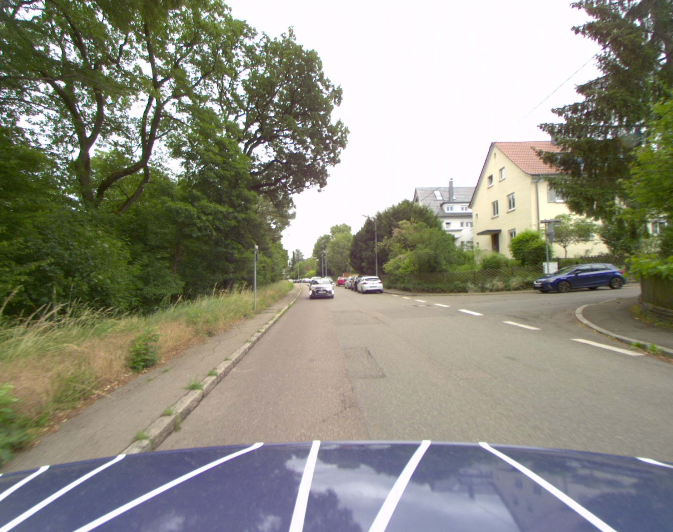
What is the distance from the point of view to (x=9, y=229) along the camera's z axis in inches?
313

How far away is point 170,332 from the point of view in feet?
22.3

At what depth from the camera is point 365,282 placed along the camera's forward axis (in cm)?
2644

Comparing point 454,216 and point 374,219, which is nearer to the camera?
point 374,219

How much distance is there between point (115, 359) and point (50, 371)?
39.3 inches

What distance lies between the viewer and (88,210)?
1730 cm

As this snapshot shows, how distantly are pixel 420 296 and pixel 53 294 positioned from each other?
1940cm

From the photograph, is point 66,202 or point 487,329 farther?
point 66,202

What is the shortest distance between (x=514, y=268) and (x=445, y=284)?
422cm

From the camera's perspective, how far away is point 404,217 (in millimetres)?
35929

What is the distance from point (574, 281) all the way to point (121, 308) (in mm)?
20698

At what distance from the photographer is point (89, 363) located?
436 centimetres

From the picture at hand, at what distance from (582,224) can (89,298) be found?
26.9 m

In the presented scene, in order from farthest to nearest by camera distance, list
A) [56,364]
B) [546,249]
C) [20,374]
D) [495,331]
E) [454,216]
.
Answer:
[454,216]
[546,249]
[495,331]
[56,364]
[20,374]

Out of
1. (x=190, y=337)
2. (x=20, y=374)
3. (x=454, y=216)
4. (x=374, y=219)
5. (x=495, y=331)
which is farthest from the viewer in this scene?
(x=454, y=216)

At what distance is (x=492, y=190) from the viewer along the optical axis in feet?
102

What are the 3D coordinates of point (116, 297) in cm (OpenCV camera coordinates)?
(-711, 101, 1001)

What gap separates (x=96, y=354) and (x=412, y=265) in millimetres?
24033

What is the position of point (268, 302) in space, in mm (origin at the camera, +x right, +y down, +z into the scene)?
(-4010, 2159, 18575)

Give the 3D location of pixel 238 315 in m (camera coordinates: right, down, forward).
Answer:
(-3.55, 1.79, 11.43)

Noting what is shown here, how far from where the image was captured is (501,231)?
2944 cm

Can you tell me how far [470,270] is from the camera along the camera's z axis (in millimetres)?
22903
